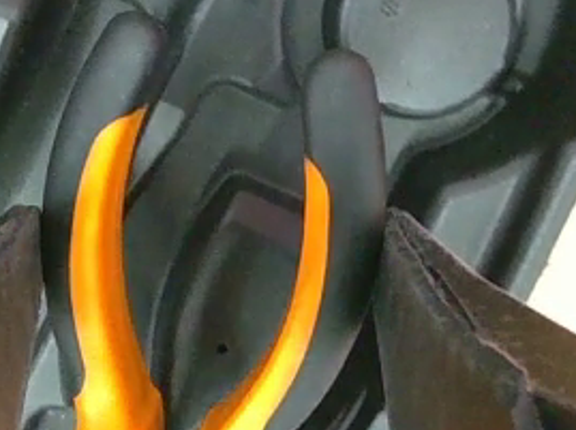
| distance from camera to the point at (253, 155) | 16.6 centimeters |
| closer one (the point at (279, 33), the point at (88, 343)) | The point at (88, 343) |
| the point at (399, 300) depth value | 11.4 centimeters |
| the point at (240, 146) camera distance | 16.5 centimeters |
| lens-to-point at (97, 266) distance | 12.2 centimeters |
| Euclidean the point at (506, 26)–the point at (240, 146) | 5.7 centimeters |
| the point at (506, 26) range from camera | 16.1 centimeters |
